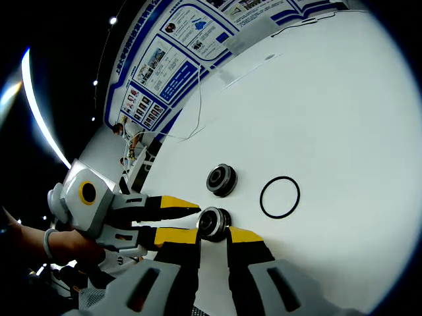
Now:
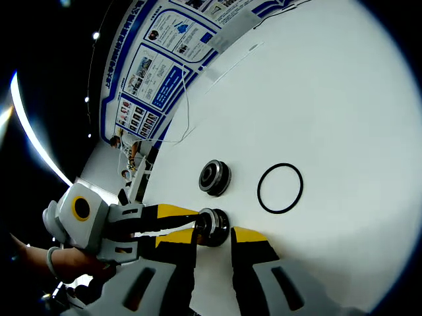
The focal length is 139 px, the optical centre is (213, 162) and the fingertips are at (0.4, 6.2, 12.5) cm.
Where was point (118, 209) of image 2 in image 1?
[122, 197]
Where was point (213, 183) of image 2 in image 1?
[221, 185]
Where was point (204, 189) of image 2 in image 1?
[211, 190]
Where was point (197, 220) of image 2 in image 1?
[202, 217]
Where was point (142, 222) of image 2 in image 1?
[144, 211]
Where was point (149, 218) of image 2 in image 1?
[152, 207]
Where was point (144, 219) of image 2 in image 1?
[146, 208]
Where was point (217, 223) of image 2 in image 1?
[221, 221]
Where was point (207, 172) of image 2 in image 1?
[216, 174]
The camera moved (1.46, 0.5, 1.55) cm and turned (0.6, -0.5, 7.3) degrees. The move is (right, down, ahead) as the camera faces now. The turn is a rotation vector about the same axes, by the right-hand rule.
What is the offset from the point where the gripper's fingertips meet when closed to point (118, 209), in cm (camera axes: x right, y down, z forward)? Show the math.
Match in image 1: (122, 197)
Lens distortion: too large to triangulate
Estimated depth ≈ 14.3 cm
Right of the camera ≈ -12.4 cm
Down from the camera ≈ 6.1 cm
From the fingertips = (right, down, depth) - fingertips = (-12.4, 6.1, 14.3) - (0.4, 6.2, 12.5) = (-12.8, -0.1, 1.8) cm
Between the fingers? no
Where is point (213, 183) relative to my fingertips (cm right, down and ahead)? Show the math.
Match in image 1: (221, 185)
Lens distortion: small
Corrected for the turn = (221, 185) rotated by (-0.6, 0.5, -7.3) degrees = (225, 185)
Shift in x = 225 - 213 = 12 px
Pixels from centre = 225 - 213 = 12 px
Depth = (focal length * move right - pixels from centre * move ahead) / shift = (139 * 1.46 - 12 * 1.55) / 12 = (202.94 - 18.6) / 12 = 184.34 / 12 = 15.4 cm
Right of the camera = (x - centre x) * depth / focal length = (213 - 213) * 15.4 / 139 = 0.0 cm
Down from the camera = (y - centre y) * depth / focal length = (183 - 162) * 15.4 / 139 = 2.3 cm
From the fingertips = (right, down, depth) - fingertips = (0.0, 2.3, 15.4) - (0.4, 6.2, 12.5) = (-0.4, -3.9, 2.9) cm
Between the fingers? no
